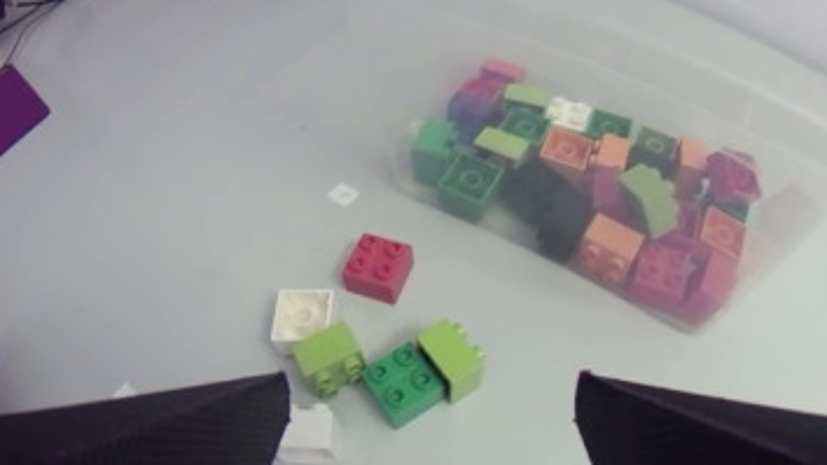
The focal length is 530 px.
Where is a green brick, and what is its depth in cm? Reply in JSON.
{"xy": [405, 384], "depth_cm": 25.9}
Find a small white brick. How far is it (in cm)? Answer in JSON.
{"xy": [307, 307], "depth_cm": 28.5}
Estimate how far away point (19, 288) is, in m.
0.32
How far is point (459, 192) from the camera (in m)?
0.32
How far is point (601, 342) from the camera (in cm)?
29.1
